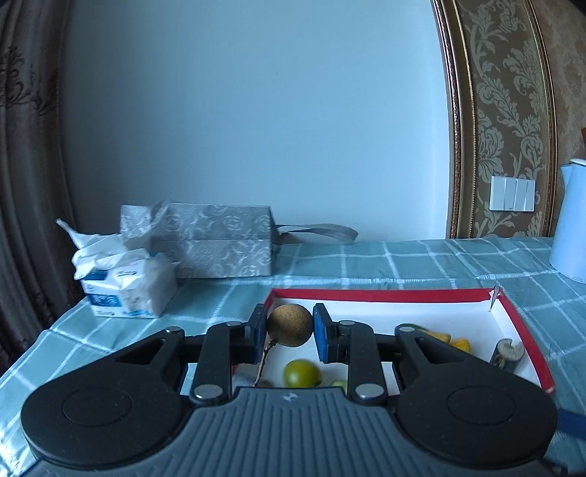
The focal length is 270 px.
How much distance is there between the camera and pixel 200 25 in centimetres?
57.9

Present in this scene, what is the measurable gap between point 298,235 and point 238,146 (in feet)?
0.954

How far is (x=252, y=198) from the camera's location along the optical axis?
0.736m

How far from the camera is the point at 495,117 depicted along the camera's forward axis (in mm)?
502

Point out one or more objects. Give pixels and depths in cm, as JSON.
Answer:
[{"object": "grey gift bag", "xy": [212, 242], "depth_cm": 45.0}, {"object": "small round brown fruit", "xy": [289, 324], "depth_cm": 12.3}, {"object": "red tray", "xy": [377, 295], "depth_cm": 33.2}, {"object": "tissue pack", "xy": [124, 287], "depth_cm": 32.7}]

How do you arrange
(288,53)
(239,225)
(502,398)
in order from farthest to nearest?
1. (288,53)
2. (239,225)
3. (502,398)

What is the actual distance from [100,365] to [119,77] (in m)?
0.948

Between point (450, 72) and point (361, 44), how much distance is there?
0.778ft

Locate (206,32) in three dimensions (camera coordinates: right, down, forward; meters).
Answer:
(-0.242, -0.582, 0.588)

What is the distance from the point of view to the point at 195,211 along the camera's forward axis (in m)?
0.436

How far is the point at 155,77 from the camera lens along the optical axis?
2.101ft

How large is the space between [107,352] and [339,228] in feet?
1.538

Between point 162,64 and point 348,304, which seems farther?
point 162,64

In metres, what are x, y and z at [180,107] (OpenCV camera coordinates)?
(-0.316, -0.372, 0.668)

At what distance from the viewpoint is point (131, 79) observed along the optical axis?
64.4 centimetres

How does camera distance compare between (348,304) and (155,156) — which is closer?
(348,304)

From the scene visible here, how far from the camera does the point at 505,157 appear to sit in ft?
1.742

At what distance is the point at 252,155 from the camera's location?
69.9cm
